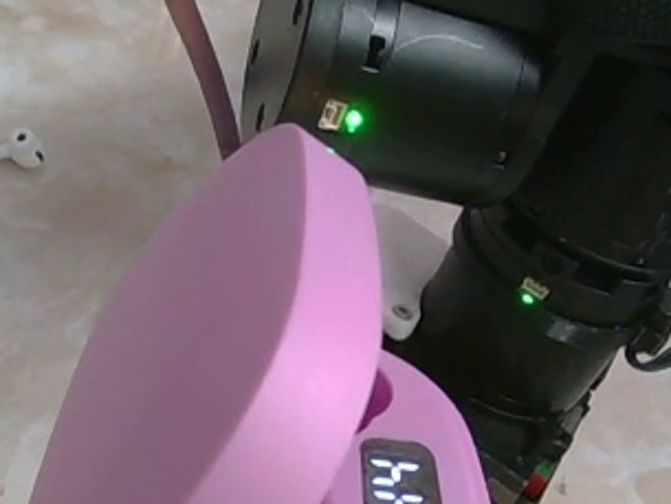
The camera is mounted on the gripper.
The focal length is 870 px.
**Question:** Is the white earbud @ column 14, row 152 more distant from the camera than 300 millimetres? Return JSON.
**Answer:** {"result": true}

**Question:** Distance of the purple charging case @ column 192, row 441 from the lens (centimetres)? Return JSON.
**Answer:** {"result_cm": 5.9}

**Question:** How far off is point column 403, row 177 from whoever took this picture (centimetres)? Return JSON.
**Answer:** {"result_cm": 19.3}

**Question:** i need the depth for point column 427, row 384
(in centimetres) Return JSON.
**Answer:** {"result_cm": 10.8}

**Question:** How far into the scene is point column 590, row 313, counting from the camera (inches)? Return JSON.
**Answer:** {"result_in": 8.9}

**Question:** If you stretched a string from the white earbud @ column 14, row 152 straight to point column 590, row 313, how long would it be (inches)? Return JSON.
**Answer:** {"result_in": 10.9}

